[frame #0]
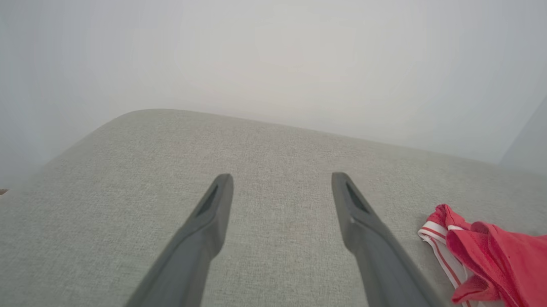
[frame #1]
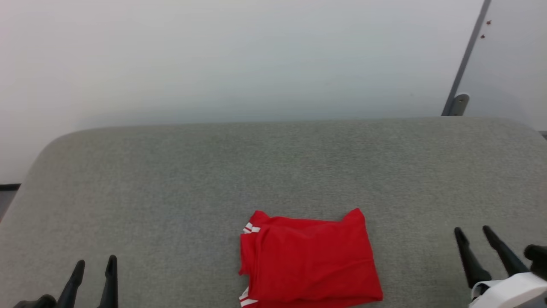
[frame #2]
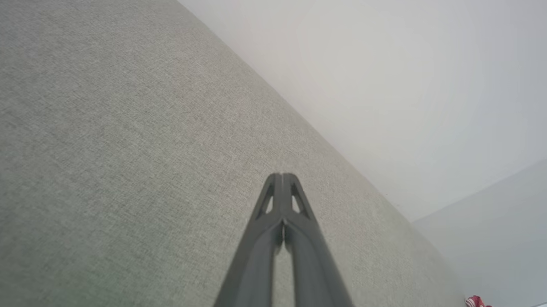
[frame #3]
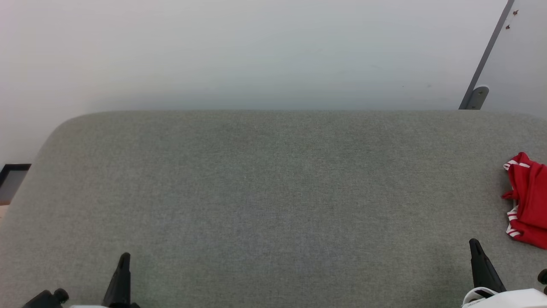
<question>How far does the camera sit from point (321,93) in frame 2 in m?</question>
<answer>0.606 m</answer>
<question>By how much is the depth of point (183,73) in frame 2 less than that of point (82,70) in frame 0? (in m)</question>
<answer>0.336 m</answer>
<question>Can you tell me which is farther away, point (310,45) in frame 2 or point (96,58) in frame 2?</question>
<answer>point (310,45) in frame 2</answer>
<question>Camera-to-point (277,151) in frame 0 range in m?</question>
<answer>0.370 m</answer>
